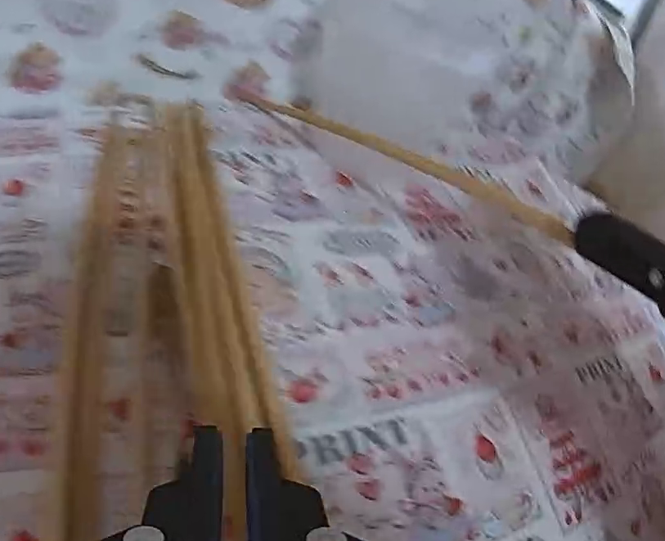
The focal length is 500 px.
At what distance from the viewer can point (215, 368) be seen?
6.77 inches

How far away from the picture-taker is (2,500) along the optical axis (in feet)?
0.379

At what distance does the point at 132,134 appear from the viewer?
9.93 inches

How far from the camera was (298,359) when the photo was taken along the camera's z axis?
192 millimetres

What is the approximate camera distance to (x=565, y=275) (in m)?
0.310

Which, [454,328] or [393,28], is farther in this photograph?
[393,28]

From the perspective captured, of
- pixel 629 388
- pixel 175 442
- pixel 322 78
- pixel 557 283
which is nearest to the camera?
pixel 175 442

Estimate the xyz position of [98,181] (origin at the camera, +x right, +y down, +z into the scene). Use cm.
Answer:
(-11.0, -4.5, 22.0)

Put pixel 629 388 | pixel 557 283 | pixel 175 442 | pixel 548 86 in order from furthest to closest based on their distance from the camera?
1. pixel 548 86
2. pixel 557 283
3. pixel 629 388
4. pixel 175 442

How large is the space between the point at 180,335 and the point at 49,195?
0.323ft

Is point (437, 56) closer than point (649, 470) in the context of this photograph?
No

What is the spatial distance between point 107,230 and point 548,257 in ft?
0.877

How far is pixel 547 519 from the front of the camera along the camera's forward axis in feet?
0.599

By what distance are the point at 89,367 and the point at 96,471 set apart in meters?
0.039

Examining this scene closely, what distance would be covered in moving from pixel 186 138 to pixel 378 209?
0.112m

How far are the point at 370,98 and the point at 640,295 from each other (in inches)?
9.88

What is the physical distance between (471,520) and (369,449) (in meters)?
0.051

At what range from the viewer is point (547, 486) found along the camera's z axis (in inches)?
7.64

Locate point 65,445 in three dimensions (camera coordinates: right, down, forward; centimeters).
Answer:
(-8.2, 5.5, 13.3)

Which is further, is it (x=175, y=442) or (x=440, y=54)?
(x=440, y=54)

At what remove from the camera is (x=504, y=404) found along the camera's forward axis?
0.706 ft

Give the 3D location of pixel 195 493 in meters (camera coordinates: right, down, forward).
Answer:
(-0.025, 0.042, 0.085)

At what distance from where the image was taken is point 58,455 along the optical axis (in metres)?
0.131
